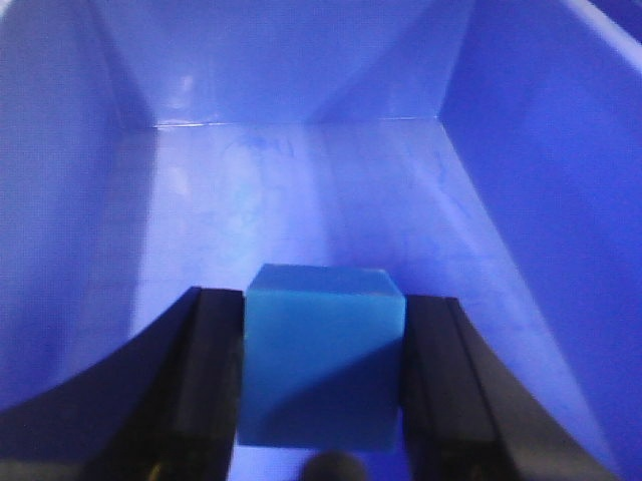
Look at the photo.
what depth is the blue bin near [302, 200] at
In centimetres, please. Measured from the camera, the blue bin near [302, 200] is 40.8cm away.
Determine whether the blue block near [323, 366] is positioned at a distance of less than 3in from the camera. No
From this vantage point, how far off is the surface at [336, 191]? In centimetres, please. Along the camera's viewing axis, the surface at [336, 191] is 41.8cm out.
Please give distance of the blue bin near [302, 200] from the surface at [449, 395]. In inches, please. Going straight from the blue bin near [302, 200] to the surface at [449, 395] covers 13.2in.
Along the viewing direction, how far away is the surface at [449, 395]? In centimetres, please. The distance between the lens and the surface at [449, 395] is 7.6cm.
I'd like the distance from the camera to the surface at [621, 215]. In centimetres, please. The range from the camera to the surface at [621, 215] is 27.2cm.
